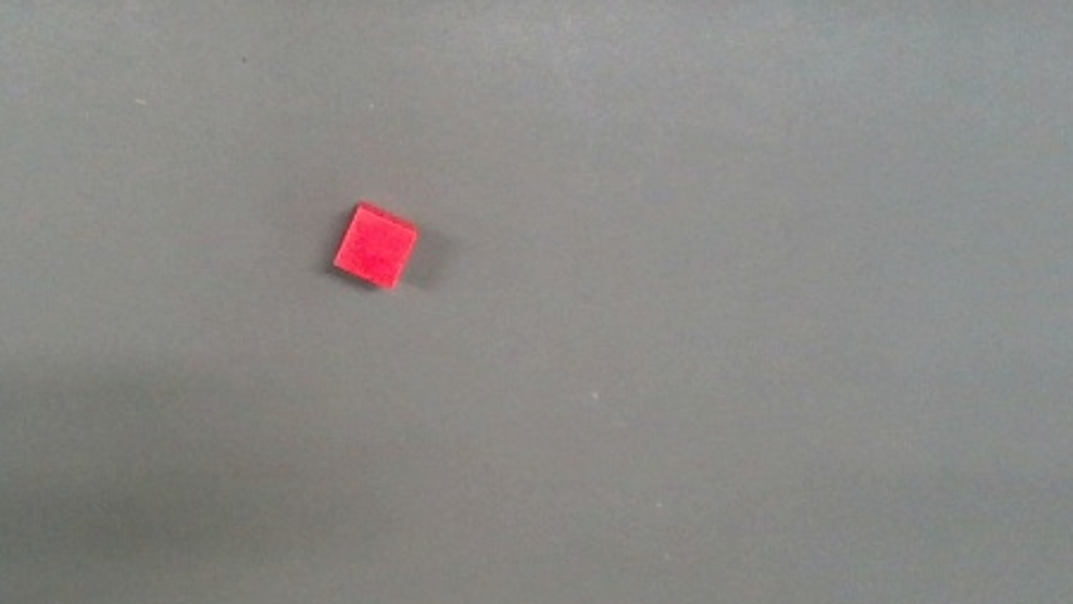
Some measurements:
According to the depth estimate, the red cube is 51.7 centimetres from the camera.
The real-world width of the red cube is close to 3.9 centimetres.
